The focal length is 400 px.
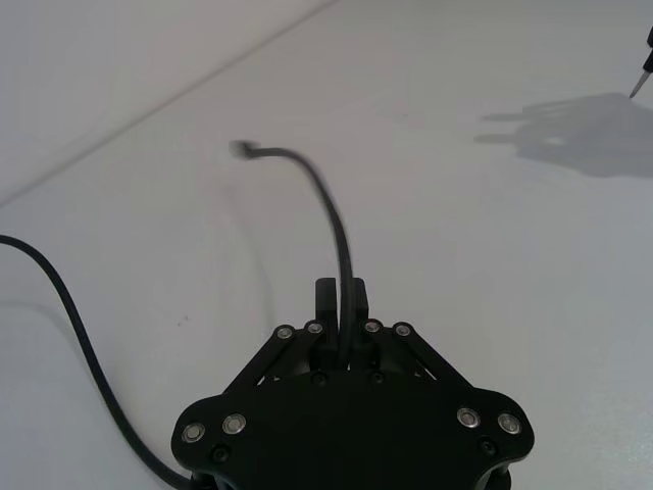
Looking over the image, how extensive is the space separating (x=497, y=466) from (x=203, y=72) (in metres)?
0.61

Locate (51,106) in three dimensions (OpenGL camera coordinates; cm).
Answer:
(-29.0, 14.8, -42.1)

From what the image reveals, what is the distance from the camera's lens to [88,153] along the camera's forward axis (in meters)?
0.47

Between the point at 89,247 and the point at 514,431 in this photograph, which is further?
the point at 89,247

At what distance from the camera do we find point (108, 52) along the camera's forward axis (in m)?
0.45

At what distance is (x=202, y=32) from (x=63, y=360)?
0.46m

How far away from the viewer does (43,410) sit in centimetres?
26.1

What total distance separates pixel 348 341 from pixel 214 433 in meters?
0.06

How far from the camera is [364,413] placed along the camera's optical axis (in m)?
0.10

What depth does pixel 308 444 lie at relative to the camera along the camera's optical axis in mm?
97

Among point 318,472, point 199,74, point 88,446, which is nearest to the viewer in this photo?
point 318,472

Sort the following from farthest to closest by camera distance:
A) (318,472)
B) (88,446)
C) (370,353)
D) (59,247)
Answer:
(59,247) → (88,446) → (370,353) → (318,472)

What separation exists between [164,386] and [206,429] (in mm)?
187

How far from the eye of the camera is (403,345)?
0.14 meters

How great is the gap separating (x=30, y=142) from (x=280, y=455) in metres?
0.46

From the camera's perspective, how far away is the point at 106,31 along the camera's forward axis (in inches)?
17.46

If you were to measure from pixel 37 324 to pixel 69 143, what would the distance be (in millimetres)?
231

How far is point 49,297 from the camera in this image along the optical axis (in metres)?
0.34

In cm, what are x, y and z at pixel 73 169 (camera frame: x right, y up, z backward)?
(-28.6, 8.7, -45.2)

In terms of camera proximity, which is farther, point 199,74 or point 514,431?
point 199,74

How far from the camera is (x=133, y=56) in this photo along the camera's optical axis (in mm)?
478

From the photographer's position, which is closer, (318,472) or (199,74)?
(318,472)

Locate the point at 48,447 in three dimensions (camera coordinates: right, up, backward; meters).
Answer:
(-0.170, -0.123, -0.244)
